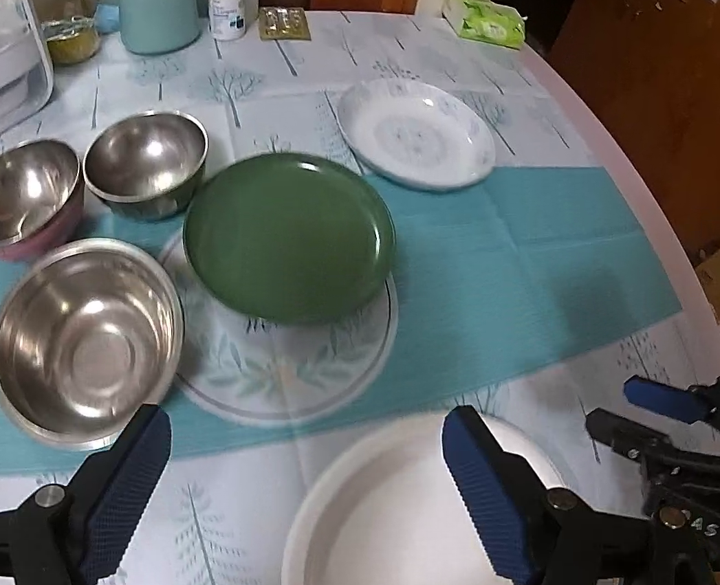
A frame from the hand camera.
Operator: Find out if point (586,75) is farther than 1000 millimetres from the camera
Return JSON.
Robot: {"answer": true}
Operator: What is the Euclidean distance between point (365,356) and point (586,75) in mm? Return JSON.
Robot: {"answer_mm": 2152}
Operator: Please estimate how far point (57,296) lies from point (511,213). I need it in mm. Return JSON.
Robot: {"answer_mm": 433}
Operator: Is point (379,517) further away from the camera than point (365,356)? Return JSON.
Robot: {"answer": false}
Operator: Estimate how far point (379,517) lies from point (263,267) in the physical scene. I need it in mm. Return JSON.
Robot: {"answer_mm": 210}
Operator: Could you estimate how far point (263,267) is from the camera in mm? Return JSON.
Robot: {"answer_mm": 332}
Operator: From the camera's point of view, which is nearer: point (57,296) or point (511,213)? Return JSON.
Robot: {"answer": "point (57,296)"}
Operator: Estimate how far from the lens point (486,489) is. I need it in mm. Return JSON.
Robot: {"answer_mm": 86}
